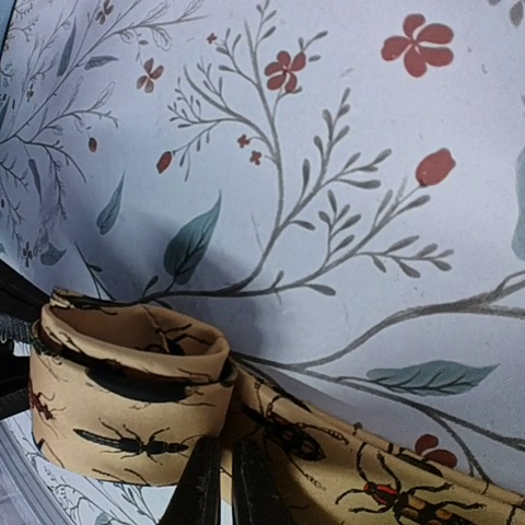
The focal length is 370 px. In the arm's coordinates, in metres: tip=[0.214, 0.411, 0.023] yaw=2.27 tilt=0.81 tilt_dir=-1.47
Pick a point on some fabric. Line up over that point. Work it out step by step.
Fabric: at (135, 382)
Spot straight below the gripper: (250, 436)
Gap right in the image ≈ -0.008 m
Gap up in the image ≈ 0.024 m
Image right, in the arm's axes = (cos(yaw), sin(yaw)) = (cos(2.27), sin(2.27)) = (-0.644, 0.765)
Image up, in the arm's axes = (-sin(yaw), cos(yaw)) = (-0.765, -0.644)
Move = gap right × image right + gap up × image up = -0.008 × (-0.644, 0.765) + 0.024 × (-0.765, -0.644) = (-0.013, -0.022) m
Target = tip + move = (0.214, 0.411) + (-0.013, -0.022) = (0.201, 0.389) m
Distance to move = √((-0.013)² + (-0.022)²) = 0.026 m
Already lined up (within 0.02 m)? 0.026 ≥ 0.02, so no
